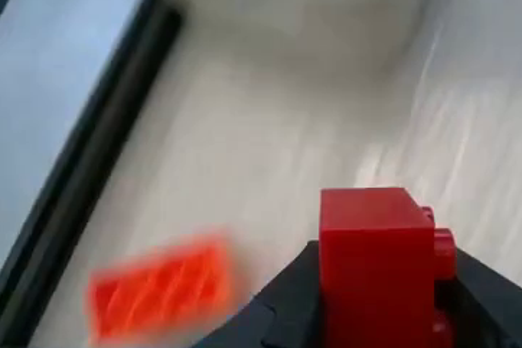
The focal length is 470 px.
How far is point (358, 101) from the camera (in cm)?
23.8
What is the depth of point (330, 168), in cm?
23.1
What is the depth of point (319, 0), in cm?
25.3
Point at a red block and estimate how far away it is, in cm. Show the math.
Location: (387, 253)
Edges: (323, 292), (433, 292)
Size in the image = 433 - 323 = 110 px
Real size ≈ 1.9 cm
Depth = focal length · real size / size in the image = 470 · 1.9 / 110 = 8.1 cm
